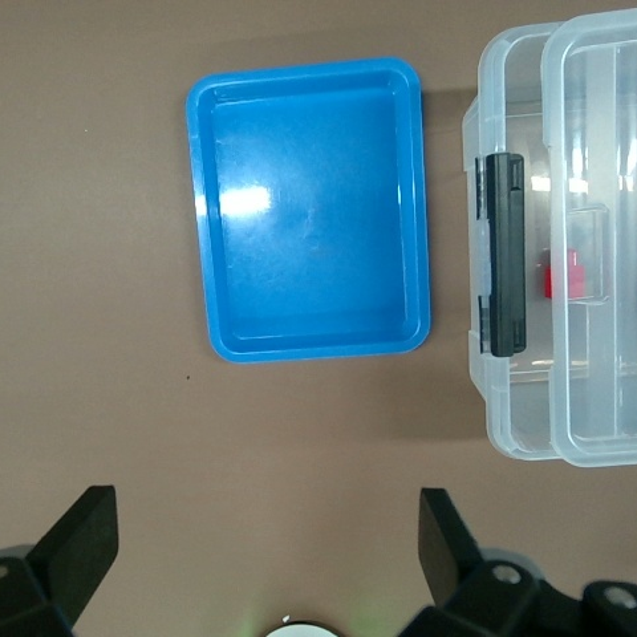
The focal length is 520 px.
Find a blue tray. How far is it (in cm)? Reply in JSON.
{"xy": [305, 153], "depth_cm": 60.8}
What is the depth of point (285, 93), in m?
0.592
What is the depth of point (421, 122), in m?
0.578
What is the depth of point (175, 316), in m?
0.648
